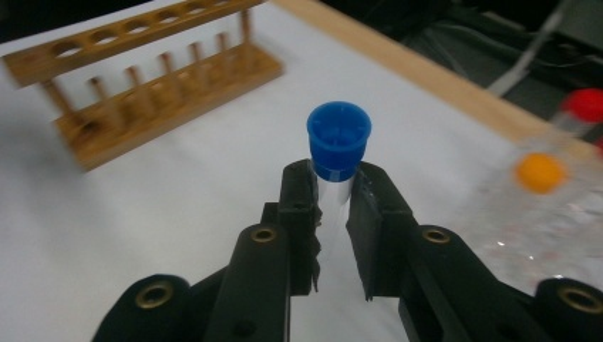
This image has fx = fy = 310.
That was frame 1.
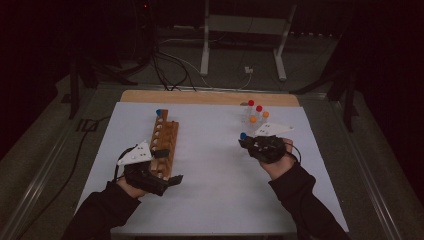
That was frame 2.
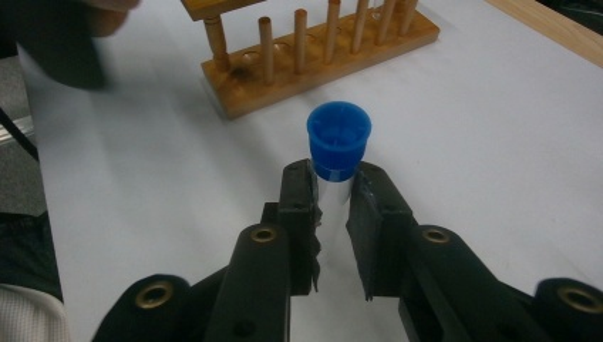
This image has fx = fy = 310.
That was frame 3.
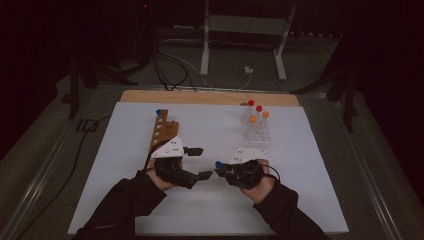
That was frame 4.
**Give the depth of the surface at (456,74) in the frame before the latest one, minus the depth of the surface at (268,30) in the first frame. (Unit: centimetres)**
-14.2 centimetres.

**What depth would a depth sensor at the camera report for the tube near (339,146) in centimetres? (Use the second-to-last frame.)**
7.0 centimetres.

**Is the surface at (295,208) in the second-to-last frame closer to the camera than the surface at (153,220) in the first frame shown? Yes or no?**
Yes.

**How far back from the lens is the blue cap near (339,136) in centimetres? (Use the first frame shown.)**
7.2 centimetres.

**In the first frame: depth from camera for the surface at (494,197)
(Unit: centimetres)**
20.9 centimetres.

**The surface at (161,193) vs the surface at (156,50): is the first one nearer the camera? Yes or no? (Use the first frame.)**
Yes.

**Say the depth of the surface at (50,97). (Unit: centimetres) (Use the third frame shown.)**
28.5 centimetres.

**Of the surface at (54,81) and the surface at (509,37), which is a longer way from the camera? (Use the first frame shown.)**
The surface at (509,37).

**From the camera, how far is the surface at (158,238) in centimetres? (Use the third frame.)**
21.2 centimetres.

